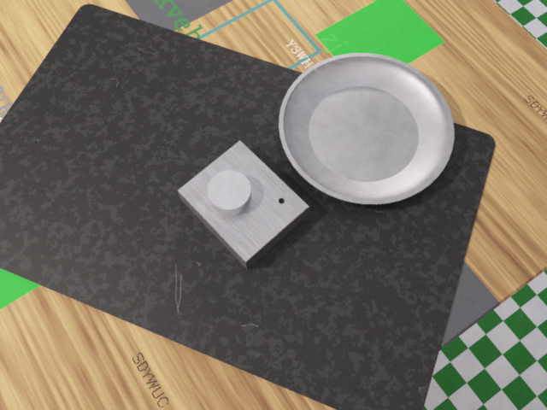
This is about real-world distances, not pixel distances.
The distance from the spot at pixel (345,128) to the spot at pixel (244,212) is 119 millimetres.
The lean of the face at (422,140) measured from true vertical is 73 degrees.
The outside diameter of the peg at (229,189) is 33 millimetres.
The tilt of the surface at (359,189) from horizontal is 21 degrees.
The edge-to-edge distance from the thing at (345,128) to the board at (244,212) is 15 millimetres.
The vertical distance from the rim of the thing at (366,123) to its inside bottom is 14 millimetres.
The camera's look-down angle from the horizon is 67 degrees.
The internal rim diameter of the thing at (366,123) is 137 millimetres.
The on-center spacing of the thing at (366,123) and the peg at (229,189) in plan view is 128 millimetres.
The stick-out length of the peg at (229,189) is 11 millimetres.
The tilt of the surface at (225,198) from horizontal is 0 degrees.
